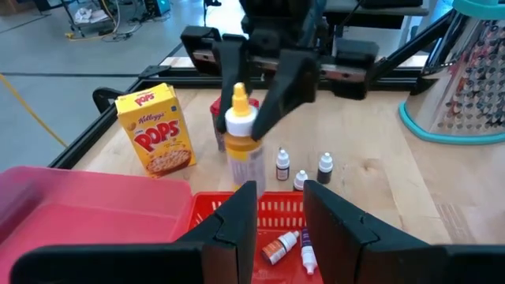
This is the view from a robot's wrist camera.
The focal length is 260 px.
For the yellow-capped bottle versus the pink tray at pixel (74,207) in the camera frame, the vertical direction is up.
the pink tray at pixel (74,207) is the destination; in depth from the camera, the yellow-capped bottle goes farther
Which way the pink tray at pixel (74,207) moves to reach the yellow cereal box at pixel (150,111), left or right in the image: right.
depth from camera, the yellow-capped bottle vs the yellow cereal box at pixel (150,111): closer
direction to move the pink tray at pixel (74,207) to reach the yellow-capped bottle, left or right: right
